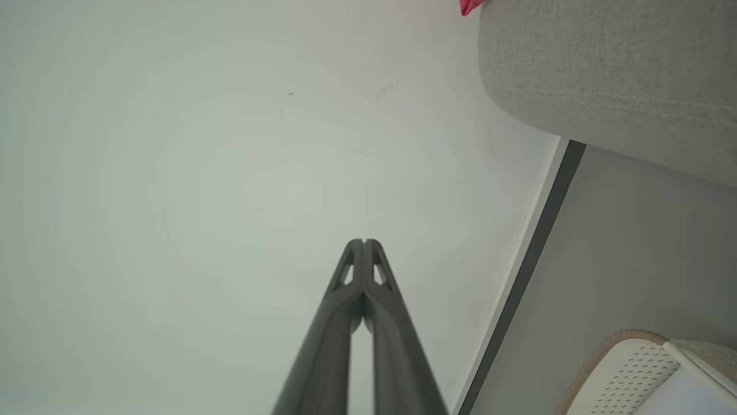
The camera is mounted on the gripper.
The distance between the lens and the surface at <290, 40> is 46 centimeters.
The surface at <564, 272> appears at a camera distance of 61 centimeters.
Between the surface at <546, 15> and the surface at <414, 241>, the lens is nearest to the surface at <546, 15>.
In this image, the depth of the surface at <131, 207> is roughly 56 centimeters.
From the lens, the surface at <498, 226> is about 64 centimeters away.
From the viewpoint of this photo, the surface at <516, 388> is 73 centimeters away.
